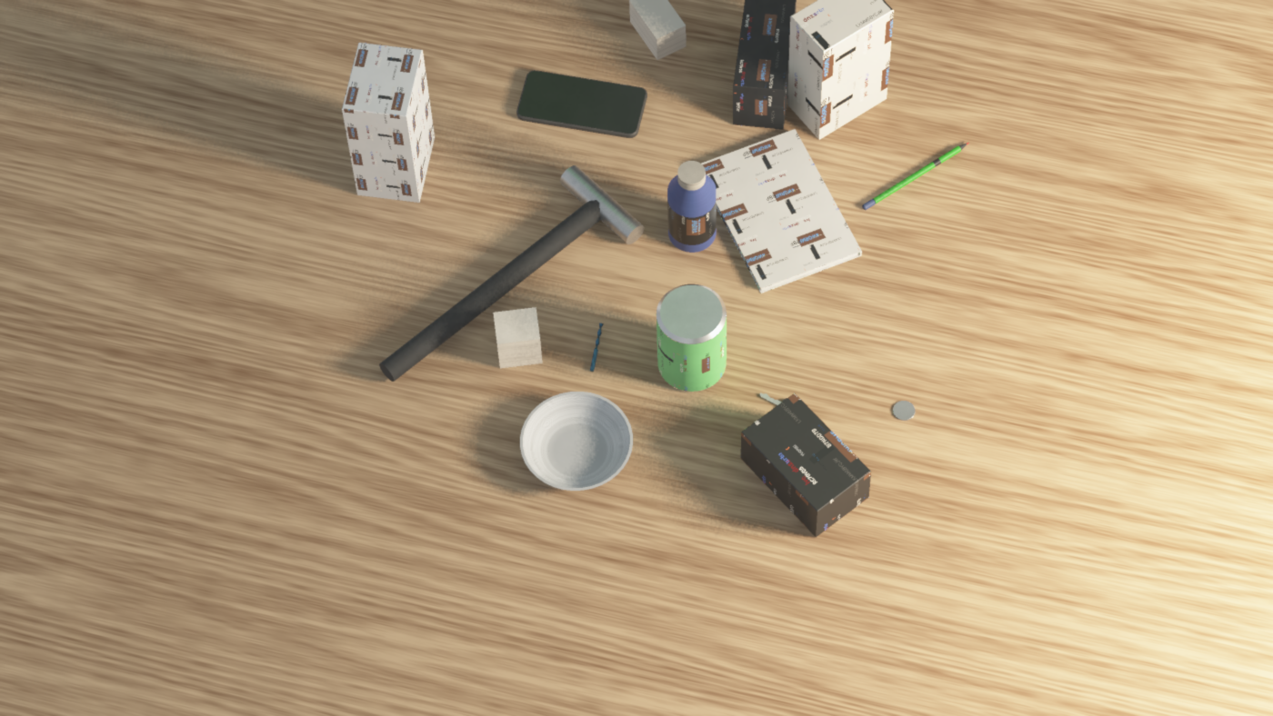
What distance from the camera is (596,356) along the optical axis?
3.372 m

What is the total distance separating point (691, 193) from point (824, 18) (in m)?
0.243

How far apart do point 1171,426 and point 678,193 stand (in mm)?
585

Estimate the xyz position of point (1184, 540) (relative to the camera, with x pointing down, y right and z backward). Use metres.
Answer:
(0.191, 0.573, -3.250)

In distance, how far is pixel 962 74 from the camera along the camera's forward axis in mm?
3554

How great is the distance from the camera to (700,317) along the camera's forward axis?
327.1 cm

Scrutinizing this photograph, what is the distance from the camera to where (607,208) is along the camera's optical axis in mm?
3442

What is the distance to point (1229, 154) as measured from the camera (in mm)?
3491

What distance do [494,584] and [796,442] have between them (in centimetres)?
34.9

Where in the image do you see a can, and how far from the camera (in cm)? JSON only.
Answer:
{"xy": [691, 337], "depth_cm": 325.9}

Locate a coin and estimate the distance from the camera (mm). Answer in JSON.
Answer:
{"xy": [904, 411], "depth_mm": 3332}

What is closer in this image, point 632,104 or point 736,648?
point 736,648

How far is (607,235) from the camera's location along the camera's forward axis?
345.5 centimetres

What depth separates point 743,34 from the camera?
3.493 meters

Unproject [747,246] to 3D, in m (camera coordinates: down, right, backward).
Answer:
(-0.123, 0.123, -3.431)

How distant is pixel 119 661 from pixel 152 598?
0.255ft

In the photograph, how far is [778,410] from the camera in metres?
3.269

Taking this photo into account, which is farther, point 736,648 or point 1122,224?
point 1122,224
